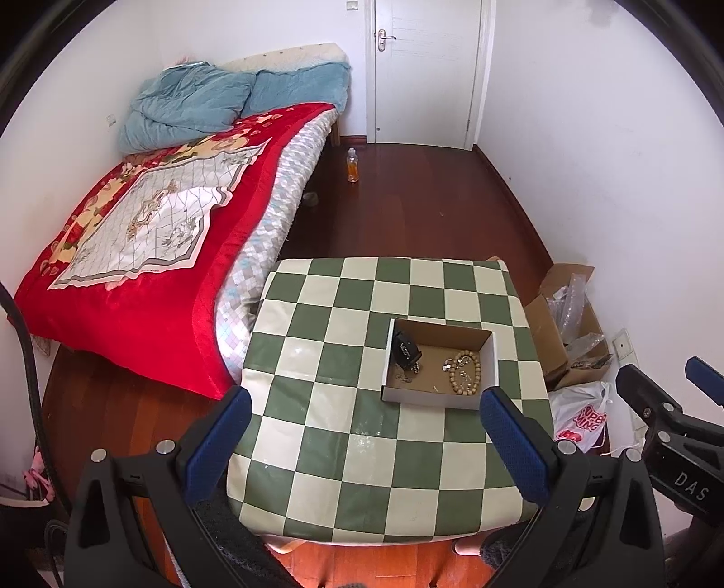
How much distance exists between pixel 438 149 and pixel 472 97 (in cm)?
56.8

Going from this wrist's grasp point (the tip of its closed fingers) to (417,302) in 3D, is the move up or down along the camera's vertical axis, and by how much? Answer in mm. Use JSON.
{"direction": "up", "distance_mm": 43}

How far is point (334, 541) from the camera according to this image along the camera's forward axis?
297 millimetres

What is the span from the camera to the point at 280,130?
108.6 cm

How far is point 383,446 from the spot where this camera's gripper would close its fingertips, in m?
0.315

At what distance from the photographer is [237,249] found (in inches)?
23.57

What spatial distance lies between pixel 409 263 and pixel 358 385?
0.976 ft

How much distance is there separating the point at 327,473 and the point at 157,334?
46.7 centimetres

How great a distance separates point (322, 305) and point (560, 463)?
511 mm

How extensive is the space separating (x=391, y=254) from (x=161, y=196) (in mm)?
1028

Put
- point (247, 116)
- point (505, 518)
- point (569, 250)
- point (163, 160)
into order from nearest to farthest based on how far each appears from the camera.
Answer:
1. point (505, 518)
2. point (569, 250)
3. point (163, 160)
4. point (247, 116)

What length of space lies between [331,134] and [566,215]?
1.814 metres

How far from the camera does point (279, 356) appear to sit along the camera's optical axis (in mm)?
481

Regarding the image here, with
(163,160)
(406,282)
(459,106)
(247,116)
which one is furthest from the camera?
(459,106)

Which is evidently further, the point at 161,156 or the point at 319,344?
the point at 161,156

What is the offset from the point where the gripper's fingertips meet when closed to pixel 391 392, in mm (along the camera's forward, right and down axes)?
(262, 40, 91)

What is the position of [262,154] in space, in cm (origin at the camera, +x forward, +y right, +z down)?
(89.8, -38.8, -58.5)

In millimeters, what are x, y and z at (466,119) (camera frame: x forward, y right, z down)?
(1783, 839, -1531)

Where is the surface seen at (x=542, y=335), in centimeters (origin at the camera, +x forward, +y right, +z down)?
(81.4, 61.8, 9.9)

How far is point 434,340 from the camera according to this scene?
0.470 metres

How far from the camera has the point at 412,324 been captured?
1.458ft

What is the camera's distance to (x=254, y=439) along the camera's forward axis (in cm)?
39.0

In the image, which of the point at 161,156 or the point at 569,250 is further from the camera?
the point at 161,156

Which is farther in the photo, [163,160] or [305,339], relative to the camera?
[163,160]

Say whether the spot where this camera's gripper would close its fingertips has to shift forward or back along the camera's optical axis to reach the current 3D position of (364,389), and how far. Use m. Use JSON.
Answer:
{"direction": "forward", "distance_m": 0.313}

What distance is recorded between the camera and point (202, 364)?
1.745 ft

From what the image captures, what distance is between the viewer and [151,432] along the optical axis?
739 millimetres
